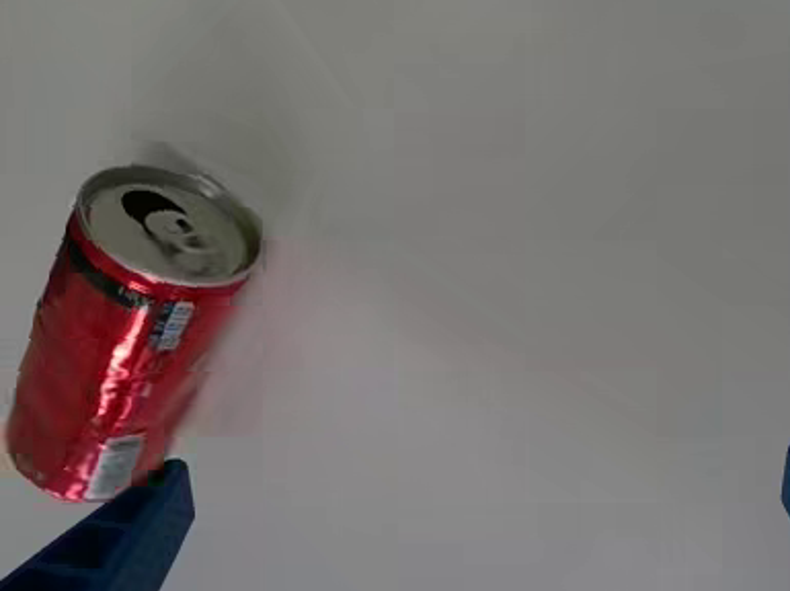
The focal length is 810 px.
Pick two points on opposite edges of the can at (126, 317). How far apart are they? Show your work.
Physical size ≈ 11.1 cm
Edges: (45, 492), (197, 166)
Apparent size = √((197 − 45)² + (492 − 166)²) = 360 px
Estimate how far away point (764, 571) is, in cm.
21.2
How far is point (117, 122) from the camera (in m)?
0.267
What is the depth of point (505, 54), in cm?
20.4
